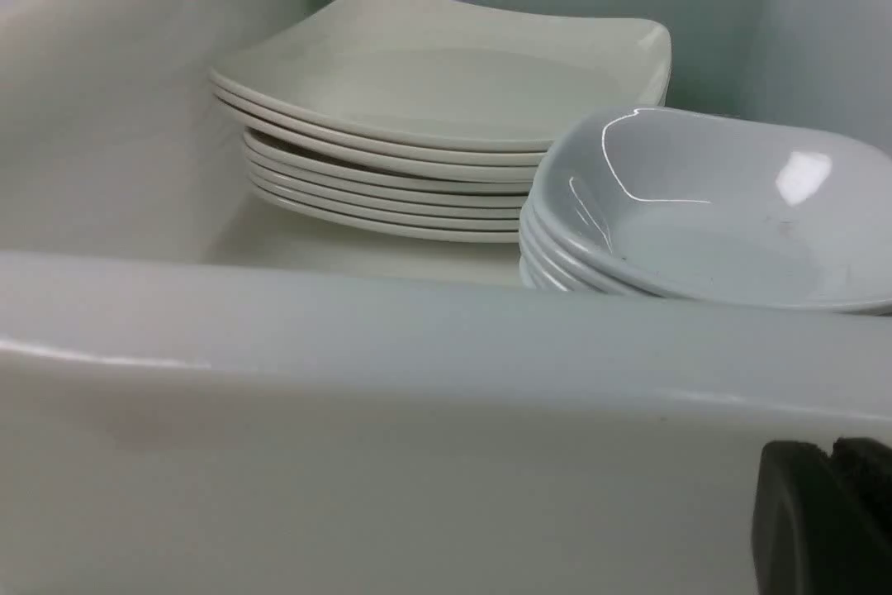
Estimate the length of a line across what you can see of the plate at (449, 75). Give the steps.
Actual size ~ 23.8 cm
Opposite edges: (236, 53), (661, 96)
Apparent size = sqrt((661 - 236)**2 + (96 - 53)**2) = 427 px
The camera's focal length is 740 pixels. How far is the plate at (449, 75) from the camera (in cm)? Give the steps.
Distance from the camera = focal length * actual size / apparent size = 740 * 23.8 / 427 = 41.2 cm
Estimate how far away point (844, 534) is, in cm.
9.1
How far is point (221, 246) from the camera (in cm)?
41.2
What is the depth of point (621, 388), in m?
0.12
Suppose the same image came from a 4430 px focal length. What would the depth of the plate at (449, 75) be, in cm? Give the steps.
Distance from the camera = focal length * actual size / apparent size = 4430 * 23.8 / 427 = 246.9 cm
